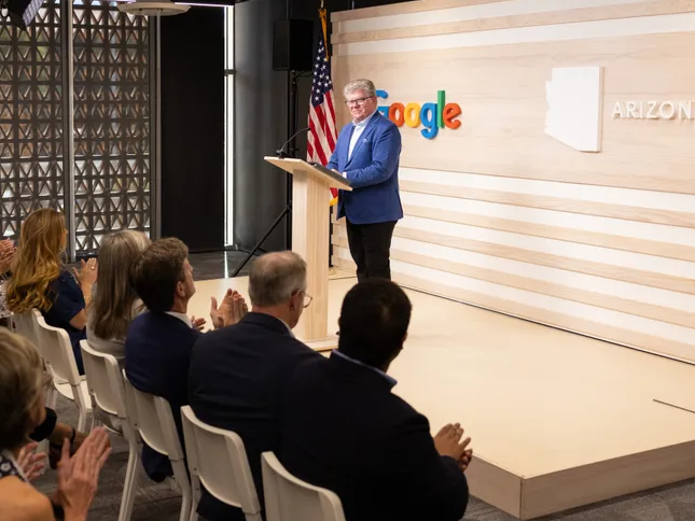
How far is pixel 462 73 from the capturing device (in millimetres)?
8469

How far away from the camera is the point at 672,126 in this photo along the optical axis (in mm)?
6750

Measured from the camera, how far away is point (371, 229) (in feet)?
23.5

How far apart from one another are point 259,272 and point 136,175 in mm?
8750

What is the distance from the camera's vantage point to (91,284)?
5.34m

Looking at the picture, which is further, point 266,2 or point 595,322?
point 266,2

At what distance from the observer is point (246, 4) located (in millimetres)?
12112

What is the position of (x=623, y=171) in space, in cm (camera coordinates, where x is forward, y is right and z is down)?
(713, 188, -61)

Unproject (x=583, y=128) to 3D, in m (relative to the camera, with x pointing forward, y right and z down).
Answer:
(7.40, 1.67, -0.94)

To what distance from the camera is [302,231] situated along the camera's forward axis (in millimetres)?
6588

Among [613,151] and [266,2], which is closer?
[613,151]

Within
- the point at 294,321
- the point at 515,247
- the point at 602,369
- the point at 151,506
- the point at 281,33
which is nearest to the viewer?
the point at 294,321

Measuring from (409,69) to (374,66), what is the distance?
2.04ft

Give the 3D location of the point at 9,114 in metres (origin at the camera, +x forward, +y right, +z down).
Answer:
(11.02, -3.76, -1.63)

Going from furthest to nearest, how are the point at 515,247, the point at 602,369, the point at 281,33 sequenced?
the point at 281,33, the point at 515,247, the point at 602,369

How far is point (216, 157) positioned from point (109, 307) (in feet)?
27.3

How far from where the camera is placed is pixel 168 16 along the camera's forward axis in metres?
11.8

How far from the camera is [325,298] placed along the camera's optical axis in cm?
688

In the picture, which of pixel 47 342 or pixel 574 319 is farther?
pixel 574 319

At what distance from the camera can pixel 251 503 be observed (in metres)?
3.12

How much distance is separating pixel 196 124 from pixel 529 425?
782cm

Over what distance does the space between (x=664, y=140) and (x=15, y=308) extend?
427 centimetres

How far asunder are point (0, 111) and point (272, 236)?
3380mm
